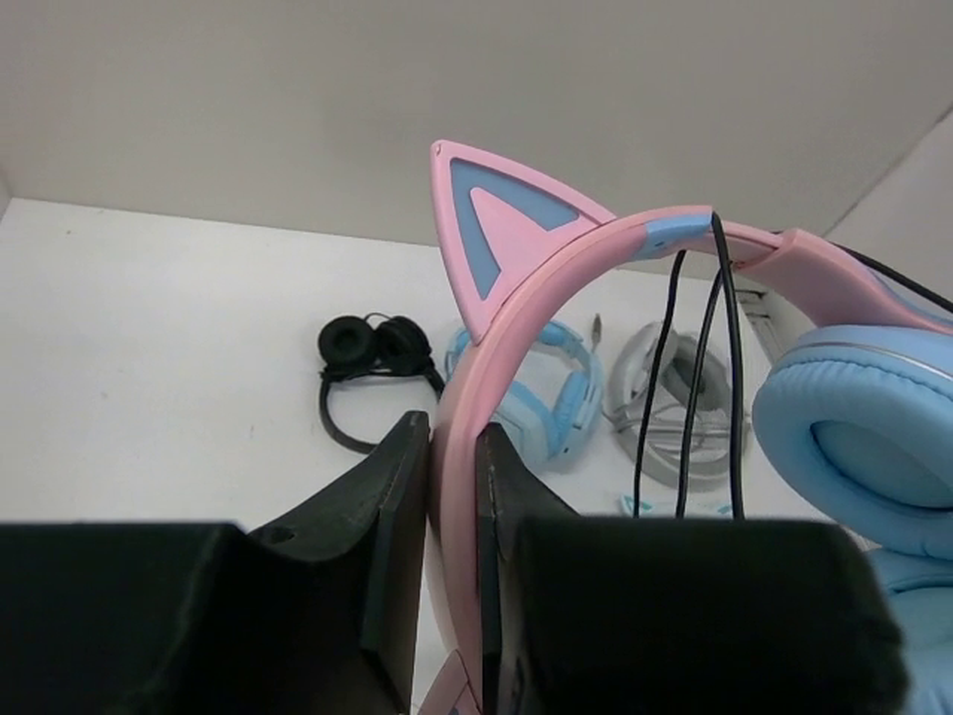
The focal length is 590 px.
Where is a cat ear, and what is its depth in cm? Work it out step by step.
Pixel: (504, 215)
Endpoints: (432, 154), (536, 269)
Size in the image = sqrt((536 - 432)**2 + (269 - 154)**2) = 155 px
Real size ~ 3.7 cm
Distance from the camera = focal length * real size / size in the image = 590 * 3.7 / 155 = 14.1 cm
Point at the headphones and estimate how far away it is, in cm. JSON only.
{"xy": [544, 432], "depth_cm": 63.5}
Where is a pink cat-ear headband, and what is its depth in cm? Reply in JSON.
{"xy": [524, 239], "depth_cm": 14.3}
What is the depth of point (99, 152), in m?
0.679
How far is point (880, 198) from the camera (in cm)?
88.7
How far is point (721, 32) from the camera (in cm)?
65.8
